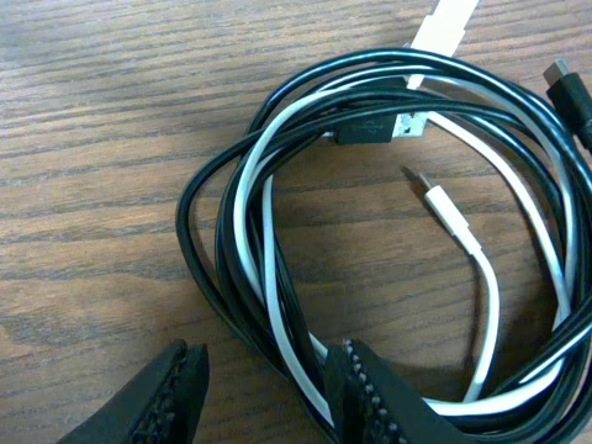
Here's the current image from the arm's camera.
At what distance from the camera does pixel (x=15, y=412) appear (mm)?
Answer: Roughly 113 mm.
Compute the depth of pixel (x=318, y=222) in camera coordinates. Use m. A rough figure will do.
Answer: That's 0.14 m.
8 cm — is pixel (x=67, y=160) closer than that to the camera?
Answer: no
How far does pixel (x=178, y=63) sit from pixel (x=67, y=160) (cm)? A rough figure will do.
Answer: That's roughly 6 cm.
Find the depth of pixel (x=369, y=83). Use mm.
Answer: About 142 mm from the camera.
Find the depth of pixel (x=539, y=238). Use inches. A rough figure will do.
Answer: 6 in.
